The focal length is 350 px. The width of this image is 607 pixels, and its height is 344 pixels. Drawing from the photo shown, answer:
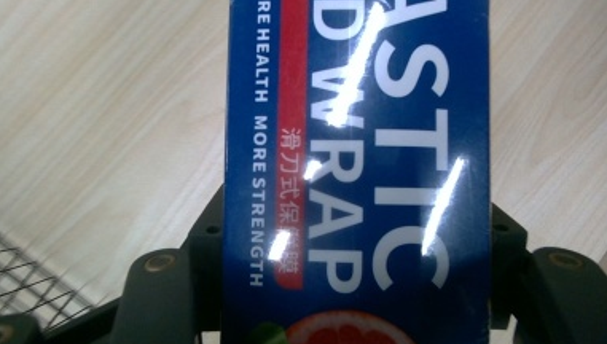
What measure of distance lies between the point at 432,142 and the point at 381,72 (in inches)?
0.60

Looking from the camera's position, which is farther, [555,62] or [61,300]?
[555,62]

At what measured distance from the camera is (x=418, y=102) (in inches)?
2.39

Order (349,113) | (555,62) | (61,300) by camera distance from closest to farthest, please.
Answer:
(349,113) < (61,300) < (555,62)

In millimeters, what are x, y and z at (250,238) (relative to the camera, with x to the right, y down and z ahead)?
(-9, 12, 61)

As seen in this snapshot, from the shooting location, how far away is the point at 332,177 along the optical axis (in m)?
0.06

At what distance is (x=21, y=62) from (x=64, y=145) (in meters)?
0.05

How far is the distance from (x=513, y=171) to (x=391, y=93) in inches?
7.34

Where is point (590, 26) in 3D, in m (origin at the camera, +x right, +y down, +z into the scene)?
(0.182, -0.093, 0.216)

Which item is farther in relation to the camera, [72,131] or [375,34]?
[72,131]

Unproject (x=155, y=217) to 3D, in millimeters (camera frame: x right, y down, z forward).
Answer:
(-85, 26, 197)

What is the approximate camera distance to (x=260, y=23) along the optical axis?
0.204 ft

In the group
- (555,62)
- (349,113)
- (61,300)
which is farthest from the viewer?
(555,62)

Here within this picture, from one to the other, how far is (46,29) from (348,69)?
218 millimetres

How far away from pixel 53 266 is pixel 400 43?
21.9 cm

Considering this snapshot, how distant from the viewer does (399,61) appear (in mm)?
61

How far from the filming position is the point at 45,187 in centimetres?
19.5

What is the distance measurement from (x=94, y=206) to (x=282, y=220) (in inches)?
7.02

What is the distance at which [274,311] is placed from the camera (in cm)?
6.0

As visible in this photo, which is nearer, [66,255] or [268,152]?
[268,152]

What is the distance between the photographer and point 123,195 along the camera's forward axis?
197mm

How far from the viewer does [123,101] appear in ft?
0.66

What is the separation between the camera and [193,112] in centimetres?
20.2
